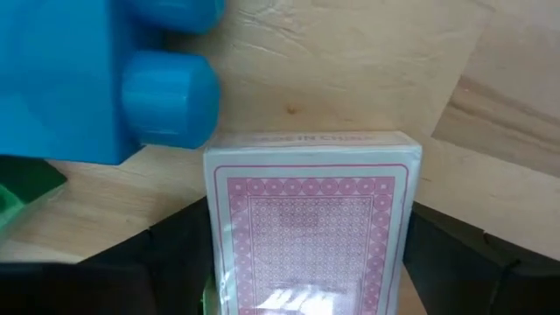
[request] what's the side-to-side gap from the fingers to the green brick at (21,197)
In meters, please.
[reply] Left by 0.091 m.
[request] How much should the end effector move right or left, up or down, and forward or back to get to the large blue brick at (96,79)? In meters, please.
[reply] Left by 0.051 m / up by 0.050 m / back by 0.031 m.
